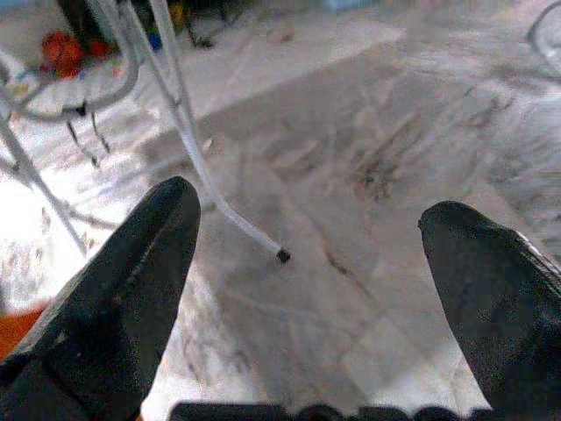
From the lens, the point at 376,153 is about 116.5 centimeters away.
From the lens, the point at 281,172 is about 116.4 centimeters away.
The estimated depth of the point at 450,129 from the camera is 120.0 centimeters.
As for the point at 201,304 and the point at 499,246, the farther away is the point at 201,304.
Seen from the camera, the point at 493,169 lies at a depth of 105.3 centimeters.
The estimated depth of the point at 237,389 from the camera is 77.0 centimeters.
